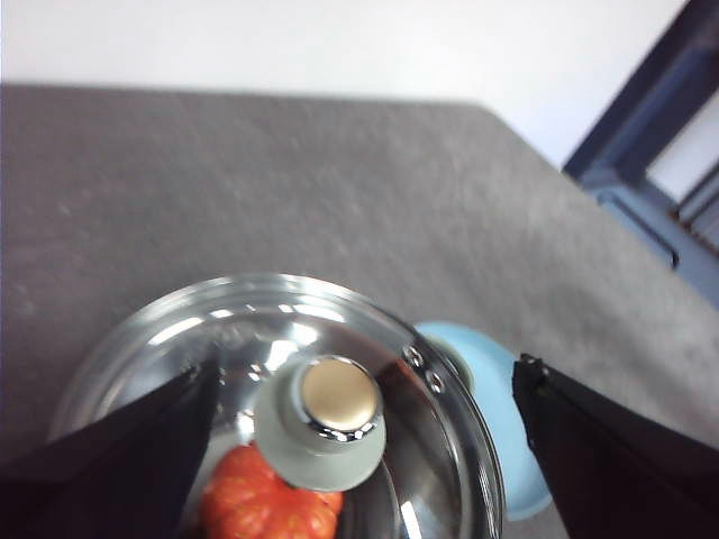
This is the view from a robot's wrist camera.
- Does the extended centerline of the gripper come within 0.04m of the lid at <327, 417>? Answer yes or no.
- No.
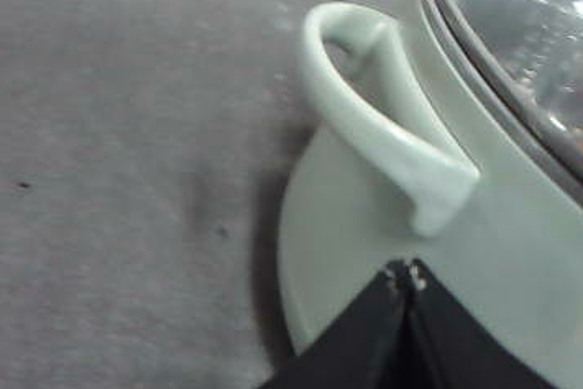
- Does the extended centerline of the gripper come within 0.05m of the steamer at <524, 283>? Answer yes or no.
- Yes.
